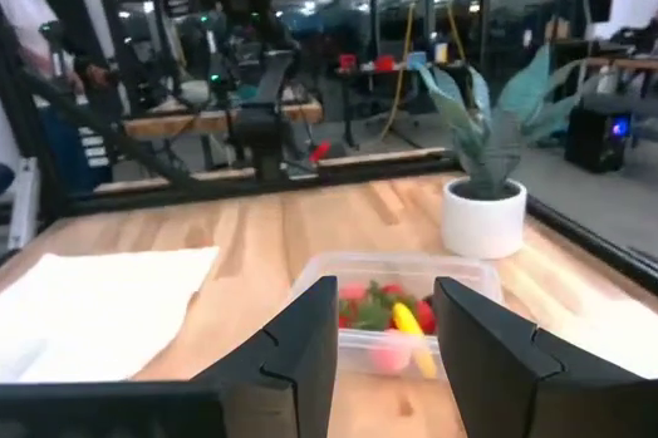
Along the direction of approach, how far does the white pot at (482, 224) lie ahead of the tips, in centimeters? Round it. About 36 centimetres
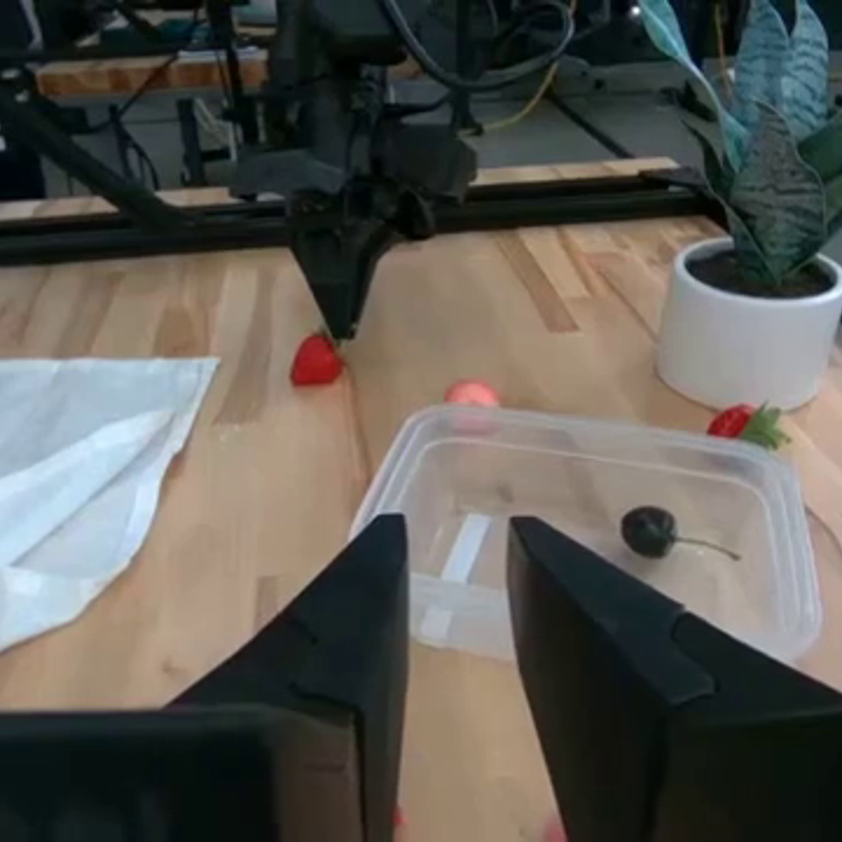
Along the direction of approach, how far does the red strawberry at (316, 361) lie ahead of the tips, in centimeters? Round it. About 38 centimetres
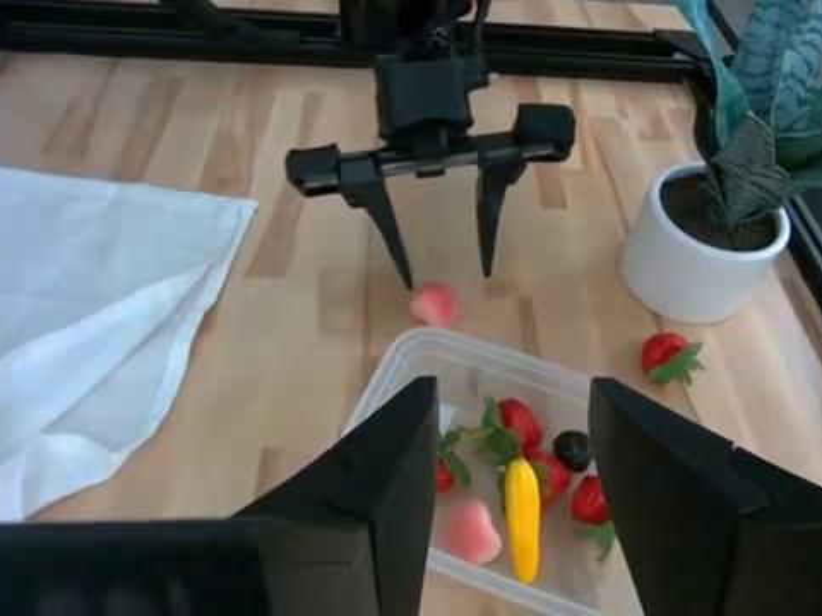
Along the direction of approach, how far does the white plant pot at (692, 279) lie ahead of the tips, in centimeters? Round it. About 27 centimetres
